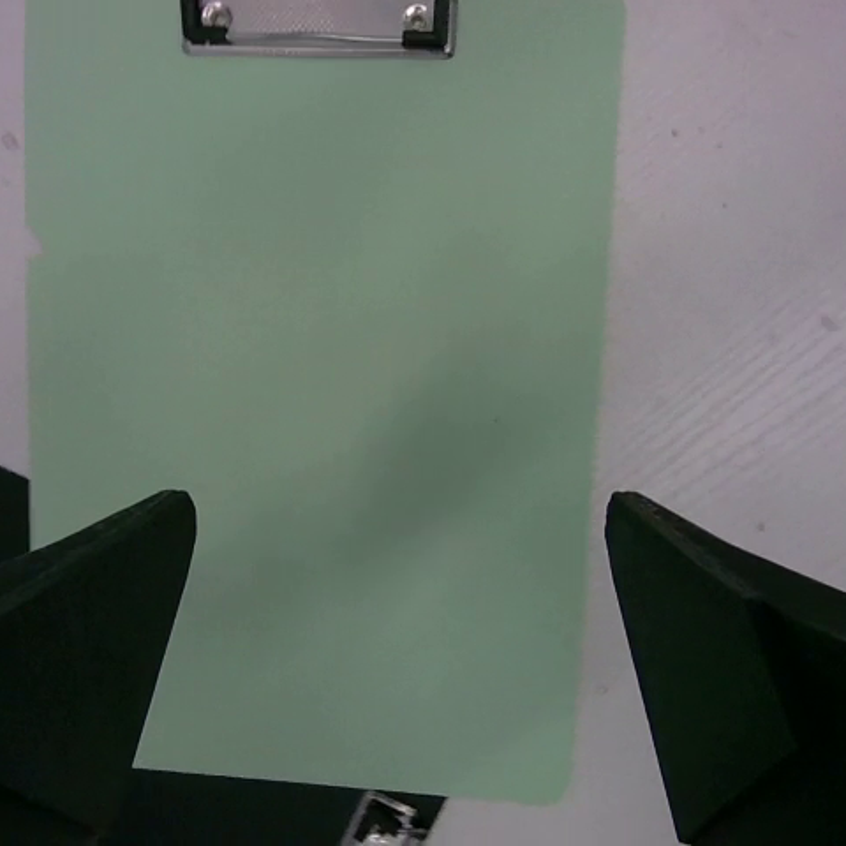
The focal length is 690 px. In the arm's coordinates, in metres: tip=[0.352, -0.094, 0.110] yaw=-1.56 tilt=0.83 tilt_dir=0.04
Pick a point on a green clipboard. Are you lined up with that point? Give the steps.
Green clipboard: pixel (319, 274)
Going straight down, the gripper lands at: (422, 460)
Gap right in the picture ≈ -0.037 m
Gap up in the picture ≈ 0.069 m
Picture right, in the arm's axes = (cos(yaw), sin(yaw)) = (cos(-1.56), sin(-1.56)) = (0.011, -1.000)
Picture up, in the arm's axes = (-sin(yaw), cos(yaw)) = (1.000, 0.011)
Move = gap right × picture right + gap up × picture up = -0.037 × (0.011, -1.000) + 0.069 × (1.000, 0.011) = (0.069, 0.038) m
Goal = tip + move = (0.352, -0.094) + (0.069, 0.038) = (0.421, -0.056) m
Length of the move = √(0.069² + 0.038²) = 0.079 m
Lined up (within 0.02 m)? 0.079 ≥ 0.02, so no
